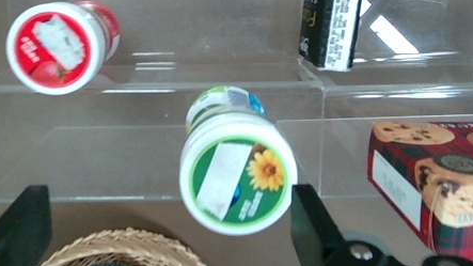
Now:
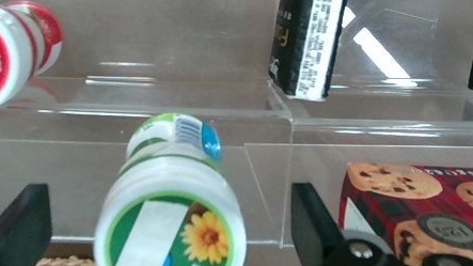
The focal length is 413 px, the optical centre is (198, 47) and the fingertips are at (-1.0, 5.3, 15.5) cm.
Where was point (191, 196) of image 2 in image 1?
[253, 138]
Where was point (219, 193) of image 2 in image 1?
[274, 136]
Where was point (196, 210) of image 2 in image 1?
[258, 149]
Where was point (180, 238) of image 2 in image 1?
[247, 172]
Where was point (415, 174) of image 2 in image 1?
[431, 128]
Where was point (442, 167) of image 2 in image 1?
[455, 122]
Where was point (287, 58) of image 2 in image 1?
[316, 36]
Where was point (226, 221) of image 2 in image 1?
[281, 157]
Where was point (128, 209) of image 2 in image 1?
[206, 151]
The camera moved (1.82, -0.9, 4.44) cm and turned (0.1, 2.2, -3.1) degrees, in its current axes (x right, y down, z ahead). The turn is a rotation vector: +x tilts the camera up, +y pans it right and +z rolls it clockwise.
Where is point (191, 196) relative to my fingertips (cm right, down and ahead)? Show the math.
Match in image 1: (253, 138)
Lens distortion: small
With the camera's turn undone = (253, 138) rotated by (-0.1, -2.2, 3.1) degrees = (232, 141)
Shift in y = 141 - 196 = -55 px
Pixels from centre = 141 - 47 = 94 px
Depth = (focal length * move down - pixels from centre * move ahead) / shift = (413 * (-0.9) - 94 * 4.44) / (-55) = (-371.7 - 417.36) / (-55) = -789.06 / (-55) = 14.3 cm
Right of the camera = (x - centre x) * depth / focal length = (191 - 198) * 14.3 / 413 = -0.2 cm
Down from the camera = (y - centre y) * depth / focal length = (196 - 47) * 14.3 / 413 = 5.2 cm
Offset = (right, down, depth) - fingertips = (-0.2, 5.2, 14.3) - (-1.0, 5.3, 15.5) = (0.8, -0.1, -1.2) cm
Between the fingers? yes
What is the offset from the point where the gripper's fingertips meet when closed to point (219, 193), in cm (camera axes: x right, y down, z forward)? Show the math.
Match in image 1: (274, 136)
Lens distortion: small
With the camera's turn undone = (274, 136) rotated by (-0.1, -2.2, 3.1) degrees = (253, 140)
Shift in y = 140 - 193 = -53 px
Pixels from centre = 140 - 47 = 93 px
Depth = (focal length * move down - pixels from centre * move ahead) / shift = (413 * (-0.9) - 93 * 4.44) / (-53) = (-371.7 - 412.92) / (-53) = -784.62 / (-53) = 14.8 cm
Right of the camera = (x - centre x) * depth / focal length = (219 - 198) * 14.8 / 413 = 0.8 cm
Down from the camera = (y - centre y) * depth / focal length = (193 - 47) * 14.8 / 413 = 5.2 cm
Offset = (right, down, depth) - fingertips = (0.8, 5.2, 14.8) - (-1.0, 5.3, 15.5) = (1.8, -0.1, -0.7) cm
Between the fingers? yes
